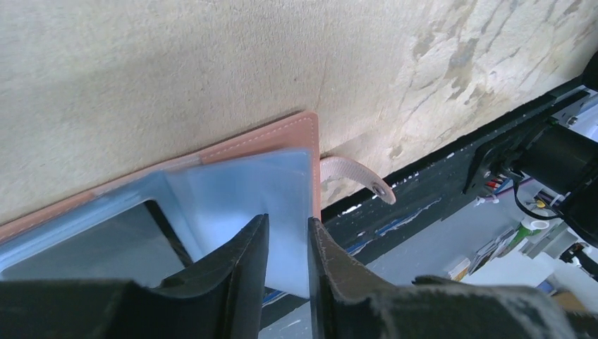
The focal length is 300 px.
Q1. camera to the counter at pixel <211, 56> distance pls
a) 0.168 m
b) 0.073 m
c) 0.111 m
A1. c

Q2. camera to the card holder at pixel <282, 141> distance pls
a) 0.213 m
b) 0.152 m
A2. b

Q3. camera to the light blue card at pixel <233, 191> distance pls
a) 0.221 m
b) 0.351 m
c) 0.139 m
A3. c

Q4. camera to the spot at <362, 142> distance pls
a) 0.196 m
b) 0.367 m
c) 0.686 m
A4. a

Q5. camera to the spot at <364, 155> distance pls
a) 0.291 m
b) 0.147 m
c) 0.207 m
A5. c

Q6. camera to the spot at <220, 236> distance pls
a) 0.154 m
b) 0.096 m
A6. a

